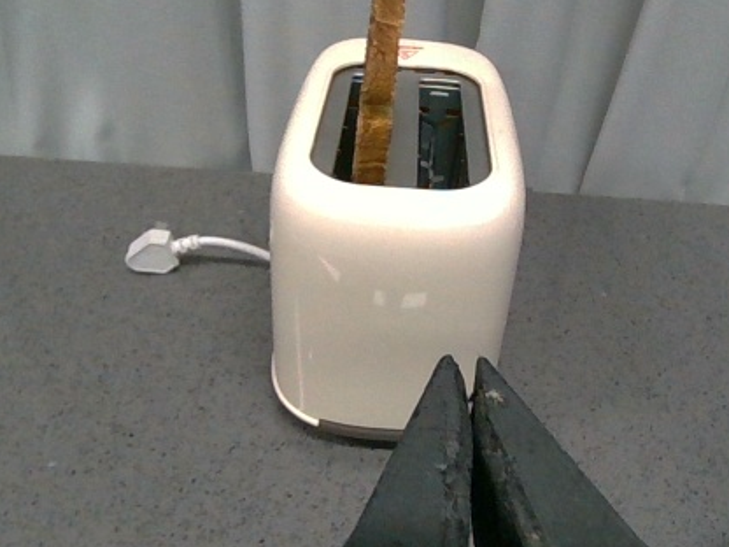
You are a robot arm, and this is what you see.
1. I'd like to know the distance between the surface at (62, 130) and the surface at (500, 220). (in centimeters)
49.3 centimeters
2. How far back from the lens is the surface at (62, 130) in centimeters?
65.9 centimeters
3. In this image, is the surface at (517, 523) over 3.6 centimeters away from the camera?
Yes
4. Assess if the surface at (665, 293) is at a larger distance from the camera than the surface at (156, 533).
Yes
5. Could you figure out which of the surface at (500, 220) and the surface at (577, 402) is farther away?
The surface at (577, 402)
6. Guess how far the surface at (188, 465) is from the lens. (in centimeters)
39.5 centimeters
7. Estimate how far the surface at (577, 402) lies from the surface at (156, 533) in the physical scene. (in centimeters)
25.8 centimeters
